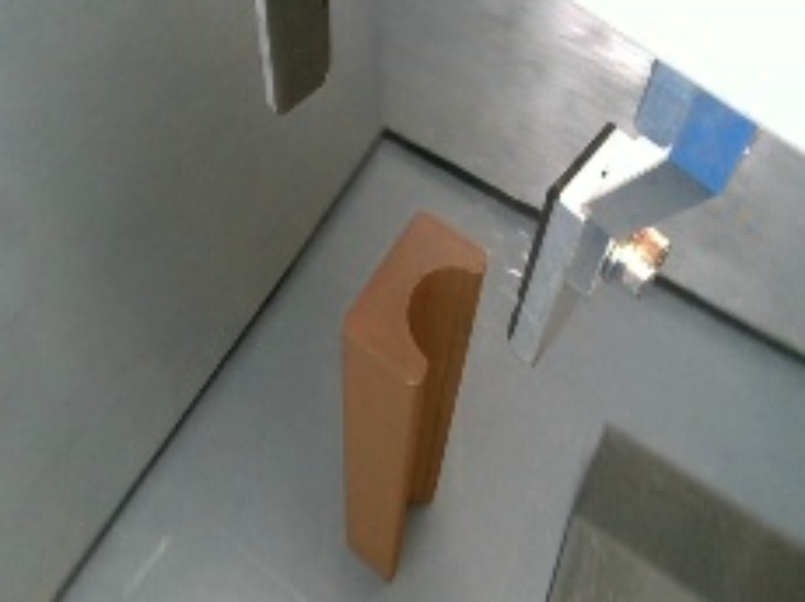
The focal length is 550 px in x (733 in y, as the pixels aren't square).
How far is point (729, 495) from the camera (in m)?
0.305
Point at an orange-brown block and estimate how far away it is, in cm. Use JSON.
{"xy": [407, 334], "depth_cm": 16.8}
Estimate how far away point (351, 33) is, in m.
0.410
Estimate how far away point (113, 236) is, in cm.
29.2
